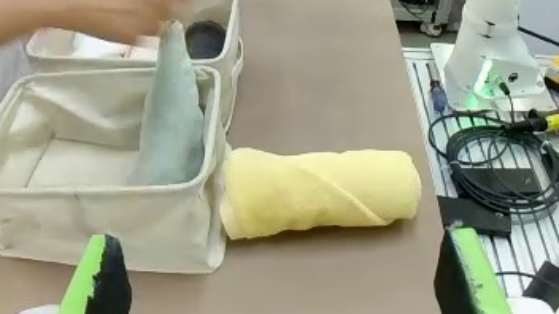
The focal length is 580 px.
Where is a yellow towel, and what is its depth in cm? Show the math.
Position in the image: (370, 187)
Edge pixels: (226, 194), (420, 194)
Apparent size = 420 - 226 = 194 px
True size ≈ 22.3 cm
Depth = focal length * true size / apparent size = 580 * 22.3 / 194 = 66.7 cm
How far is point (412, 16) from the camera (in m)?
2.701
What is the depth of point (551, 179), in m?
0.920
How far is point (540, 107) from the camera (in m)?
1.076
